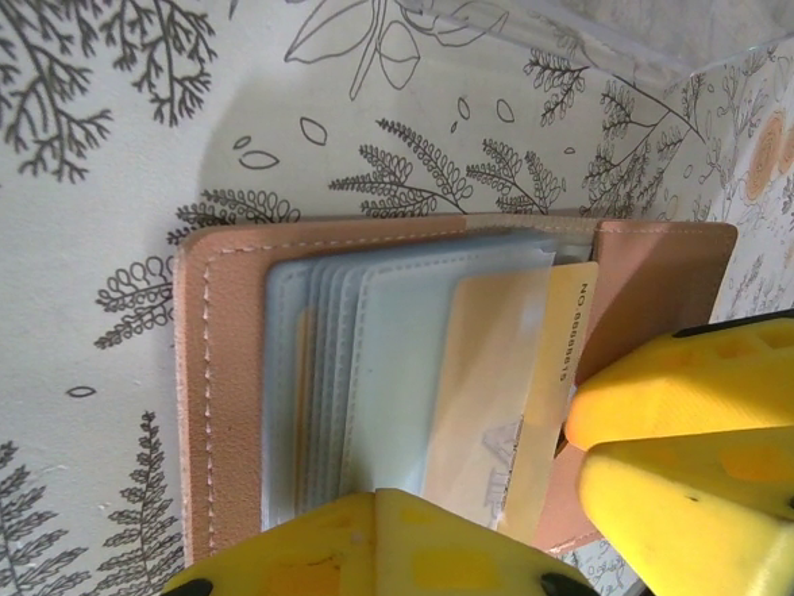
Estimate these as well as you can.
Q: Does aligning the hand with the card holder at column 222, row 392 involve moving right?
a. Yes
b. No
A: b.
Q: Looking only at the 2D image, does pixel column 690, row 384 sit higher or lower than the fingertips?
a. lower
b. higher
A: b.
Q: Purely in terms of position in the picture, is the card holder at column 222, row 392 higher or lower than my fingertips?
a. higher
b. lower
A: a.
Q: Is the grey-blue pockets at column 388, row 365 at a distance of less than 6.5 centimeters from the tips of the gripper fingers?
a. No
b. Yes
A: b.
